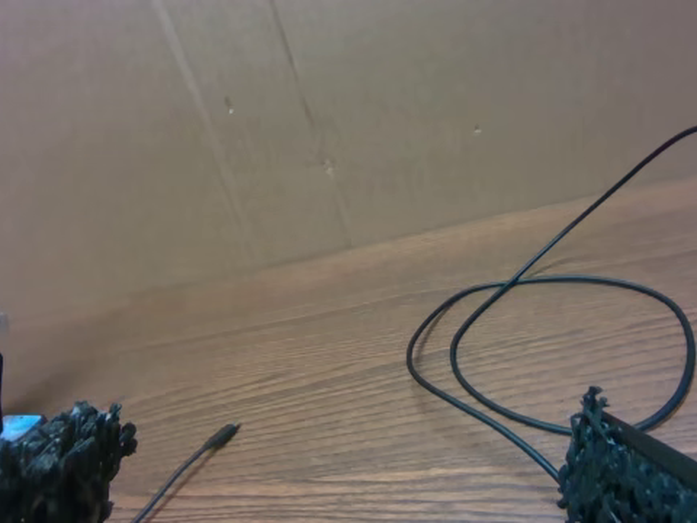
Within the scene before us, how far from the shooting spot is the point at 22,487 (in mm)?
68

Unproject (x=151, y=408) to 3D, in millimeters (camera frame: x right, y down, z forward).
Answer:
(-194, 145, 463)

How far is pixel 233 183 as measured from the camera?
656mm

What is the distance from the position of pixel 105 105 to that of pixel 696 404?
0.712m

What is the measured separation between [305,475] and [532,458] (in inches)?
6.00

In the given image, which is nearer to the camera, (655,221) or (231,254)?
(655,221)

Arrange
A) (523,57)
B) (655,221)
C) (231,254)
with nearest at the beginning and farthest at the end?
(655,221), (523,57), (231,254)

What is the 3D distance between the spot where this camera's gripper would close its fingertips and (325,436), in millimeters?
282

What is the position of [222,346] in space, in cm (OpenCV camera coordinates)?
(-14.1, 9.6, 53.1)

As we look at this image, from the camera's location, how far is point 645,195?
0.533m

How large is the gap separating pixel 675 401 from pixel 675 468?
27.3 cm

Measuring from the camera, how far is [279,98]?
1.946 ft

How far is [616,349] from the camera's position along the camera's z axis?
0.344m

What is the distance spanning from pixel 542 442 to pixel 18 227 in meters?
0.817

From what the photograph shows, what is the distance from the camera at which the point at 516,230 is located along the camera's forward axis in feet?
1.831

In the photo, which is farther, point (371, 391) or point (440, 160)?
point (440, 160)

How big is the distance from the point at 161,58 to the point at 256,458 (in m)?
0.500

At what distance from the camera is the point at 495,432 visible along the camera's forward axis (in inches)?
12.36

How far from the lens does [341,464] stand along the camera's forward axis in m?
0.331

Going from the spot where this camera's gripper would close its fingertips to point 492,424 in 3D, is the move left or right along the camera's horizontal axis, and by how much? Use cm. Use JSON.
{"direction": "right", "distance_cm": 9.6}

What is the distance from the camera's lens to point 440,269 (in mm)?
532

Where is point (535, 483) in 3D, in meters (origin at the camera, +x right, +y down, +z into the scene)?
(0.109, 0.129, 0.274)

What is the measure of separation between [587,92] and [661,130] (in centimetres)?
9.6

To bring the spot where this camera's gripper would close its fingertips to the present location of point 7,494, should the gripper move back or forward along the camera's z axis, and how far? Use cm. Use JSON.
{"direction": "back", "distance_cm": 3.0}

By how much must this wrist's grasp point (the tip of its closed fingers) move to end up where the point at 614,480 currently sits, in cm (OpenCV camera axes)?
(4.6, 0.3, -1.4)

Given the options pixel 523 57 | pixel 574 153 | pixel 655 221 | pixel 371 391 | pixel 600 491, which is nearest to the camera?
pixel 600 491

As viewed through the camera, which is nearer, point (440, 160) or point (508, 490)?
point (508, 490)
